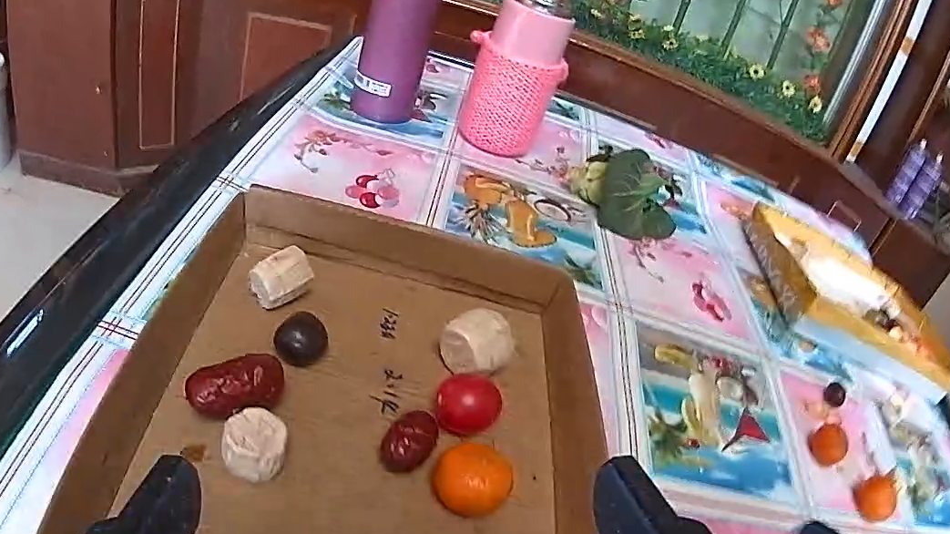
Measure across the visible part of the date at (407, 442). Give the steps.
Physical size ≈ 3.2 cm
Edges: (389, 471), (428, 412)
Size in pixels = √((428 - 389)² + (471 - 412)²) = 71 px
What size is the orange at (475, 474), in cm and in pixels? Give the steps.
Physical size ≈ 3.3 cm
Edges: (447, 510), (496, 449)
Size in pixels = √((496 - 447)² + (510 - 449)²) = 78 px
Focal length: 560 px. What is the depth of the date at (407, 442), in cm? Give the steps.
Distance from the camera = focal length × physical size / size in pixels = 560 × 3.2 / 71 = 25.2 cm
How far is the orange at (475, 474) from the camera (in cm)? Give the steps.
Distance from the camera = focal length × physical size / size in pixels = 560 × 3.3 / 78 = 23.7 cm
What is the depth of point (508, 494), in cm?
22.9
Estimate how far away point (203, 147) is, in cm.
40.9
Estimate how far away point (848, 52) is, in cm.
107.8
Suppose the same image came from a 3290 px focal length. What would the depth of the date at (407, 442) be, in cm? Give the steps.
Distance from the camera = focal length × physical size / size in pixels = 3290 × 3.2 / 71 = 148.3 cm
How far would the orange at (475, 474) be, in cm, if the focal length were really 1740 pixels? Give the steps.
Distance from the camera = focal length × physical size / size in pixels = 1740 × 3.3 / 78 = 73.6 cm
